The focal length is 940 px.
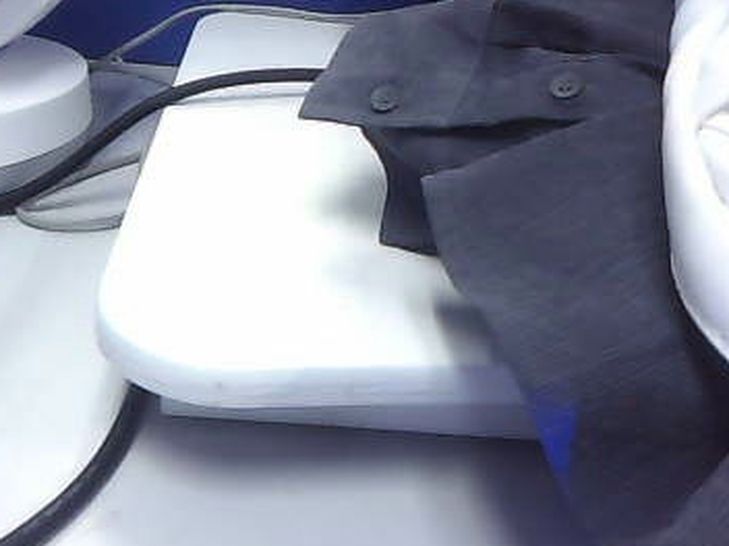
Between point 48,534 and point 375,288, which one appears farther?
point 375,288

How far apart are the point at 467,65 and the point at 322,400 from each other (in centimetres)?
13.7

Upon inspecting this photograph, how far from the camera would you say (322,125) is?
47.8 centimetres

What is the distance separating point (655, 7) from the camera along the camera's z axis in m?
0.34

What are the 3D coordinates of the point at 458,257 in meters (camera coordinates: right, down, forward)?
(0.028, -0.005, 0.281)

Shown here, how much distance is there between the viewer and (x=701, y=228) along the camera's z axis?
0.24 meters

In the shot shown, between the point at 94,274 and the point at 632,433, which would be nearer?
the point at 632,433

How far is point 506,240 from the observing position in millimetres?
281

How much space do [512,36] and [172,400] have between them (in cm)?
18.0

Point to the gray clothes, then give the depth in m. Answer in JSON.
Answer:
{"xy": [541, 207], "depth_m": 0.287}

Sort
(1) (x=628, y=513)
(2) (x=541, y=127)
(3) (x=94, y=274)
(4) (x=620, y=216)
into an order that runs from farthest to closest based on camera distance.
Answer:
(3) (x=94, y=274)
(2) (x=541, y=127)
(4) (x=620, y=216)
(1) (x=628, y=513)

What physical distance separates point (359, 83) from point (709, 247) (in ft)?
0.54

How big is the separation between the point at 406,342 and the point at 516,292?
0.209ft

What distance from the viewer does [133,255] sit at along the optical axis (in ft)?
1.14

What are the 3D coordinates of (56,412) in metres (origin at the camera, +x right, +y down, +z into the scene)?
(-0.117, 0.053, 0.351)

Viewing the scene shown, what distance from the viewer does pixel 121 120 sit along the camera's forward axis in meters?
0.51

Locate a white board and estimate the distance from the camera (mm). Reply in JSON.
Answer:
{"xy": [251, 251], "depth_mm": 361}

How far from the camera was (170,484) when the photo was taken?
32.5 cm

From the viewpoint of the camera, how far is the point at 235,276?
343 mm
